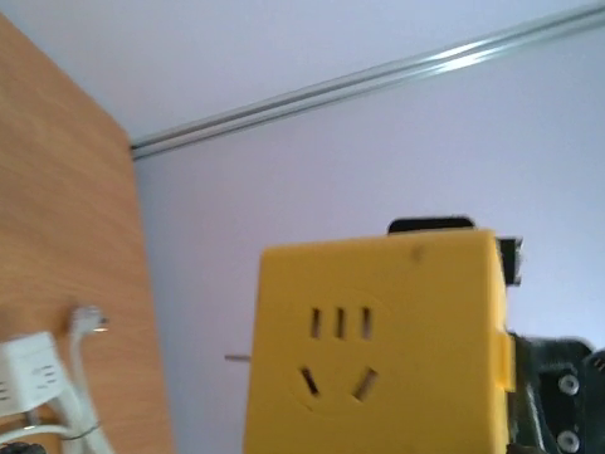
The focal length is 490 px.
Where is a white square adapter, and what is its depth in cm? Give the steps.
Pixel: (13, 376)
Edge pixels: (4, 342), (23, 411)
Apparent size = √((23 − 4)² + (411 − 342)²) = 72 px
Actual size ≈ 5.6 cm
Distance from the camera = focal length × actual size ÷ apparent size = 490 × 5.6 ÷ 72 = 38.1 cm
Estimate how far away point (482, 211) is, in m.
0.764
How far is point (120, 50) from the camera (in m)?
0.666
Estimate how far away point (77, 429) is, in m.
0.483
